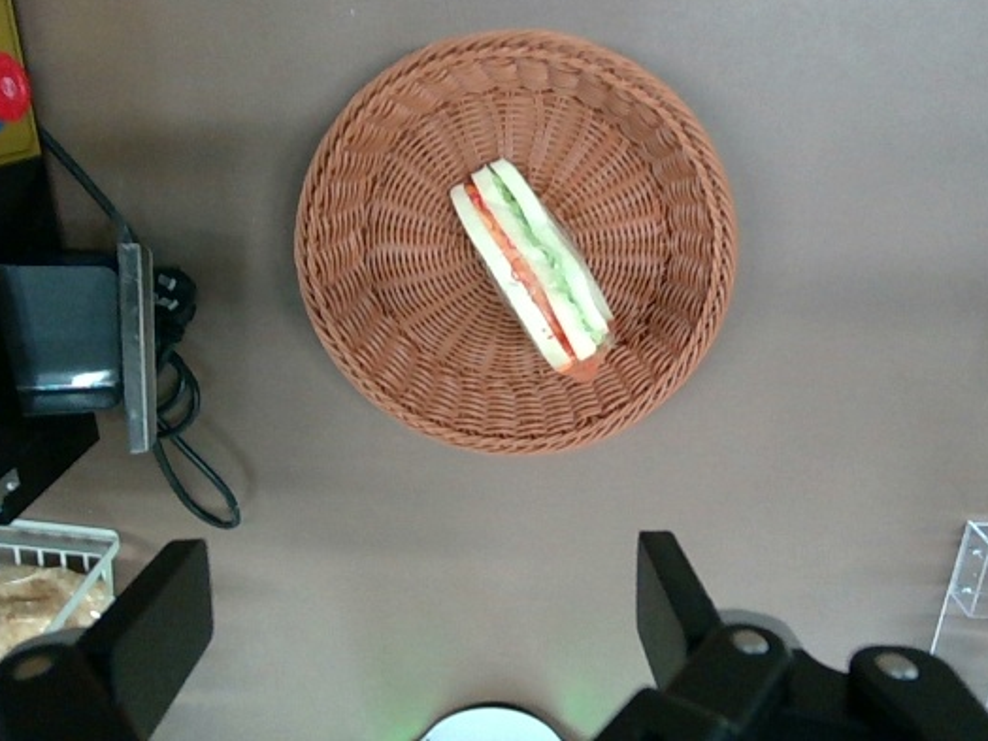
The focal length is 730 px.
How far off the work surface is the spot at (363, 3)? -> 0.0 cm
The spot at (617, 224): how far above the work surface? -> 1.8 cm
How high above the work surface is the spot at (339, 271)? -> 3.6 cm
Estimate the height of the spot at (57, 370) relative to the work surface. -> 6.8 cm
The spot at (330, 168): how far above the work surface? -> 5.7 cm
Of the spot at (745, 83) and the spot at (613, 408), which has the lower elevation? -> The spot at (745, 83)
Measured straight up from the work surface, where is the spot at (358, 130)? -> 4.9 cm
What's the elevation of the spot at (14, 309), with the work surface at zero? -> 7.5 cm
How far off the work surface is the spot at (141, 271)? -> 7.3 cm
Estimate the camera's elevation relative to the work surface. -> 52.5 cm
